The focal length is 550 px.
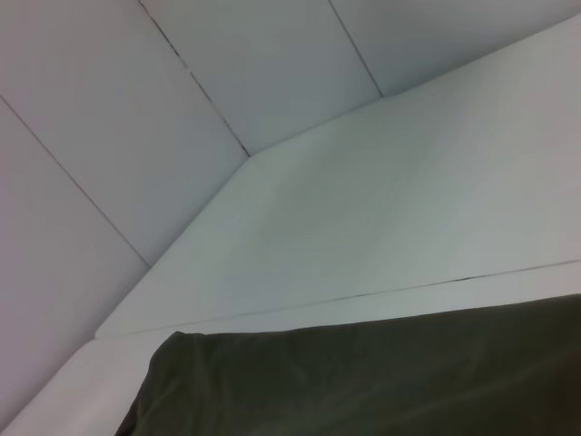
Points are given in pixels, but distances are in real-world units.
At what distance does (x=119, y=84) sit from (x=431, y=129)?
2.182ft

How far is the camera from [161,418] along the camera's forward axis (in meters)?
0.582

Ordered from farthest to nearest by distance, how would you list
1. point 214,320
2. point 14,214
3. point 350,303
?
point 14,214 > point 214,320 > point 350,303

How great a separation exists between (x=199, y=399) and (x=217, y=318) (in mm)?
161

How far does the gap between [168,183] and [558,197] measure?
2.812 ft

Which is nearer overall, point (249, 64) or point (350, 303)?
point (350, 303)

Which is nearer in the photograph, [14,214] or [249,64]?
[14,214]

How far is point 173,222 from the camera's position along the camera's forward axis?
1179mm

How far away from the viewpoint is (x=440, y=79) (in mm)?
1001

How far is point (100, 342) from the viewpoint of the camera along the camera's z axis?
0.921 meters

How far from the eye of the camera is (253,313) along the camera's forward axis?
669 millimetres

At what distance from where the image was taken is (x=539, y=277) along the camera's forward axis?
43.2cm

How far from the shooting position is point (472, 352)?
0.405 meters

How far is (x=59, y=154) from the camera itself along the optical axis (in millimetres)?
1023

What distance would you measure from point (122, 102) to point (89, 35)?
140 millimetres

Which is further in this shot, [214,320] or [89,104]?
[89,104]

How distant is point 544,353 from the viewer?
367mm

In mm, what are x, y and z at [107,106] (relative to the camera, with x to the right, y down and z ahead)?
(-379, -227, 1113)

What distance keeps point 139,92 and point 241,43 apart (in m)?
0.239

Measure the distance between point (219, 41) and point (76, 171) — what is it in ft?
1.350

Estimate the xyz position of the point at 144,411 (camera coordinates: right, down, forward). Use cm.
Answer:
(-16.6, 21.0, 60.8)

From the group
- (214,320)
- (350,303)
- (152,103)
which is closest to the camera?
(350,303)

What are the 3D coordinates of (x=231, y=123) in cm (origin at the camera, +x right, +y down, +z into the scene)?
(-15.8, -23.4, 133.1)
